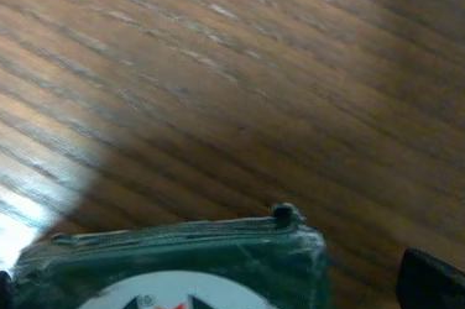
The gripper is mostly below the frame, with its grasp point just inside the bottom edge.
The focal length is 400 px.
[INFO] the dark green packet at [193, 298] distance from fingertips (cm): 2.1
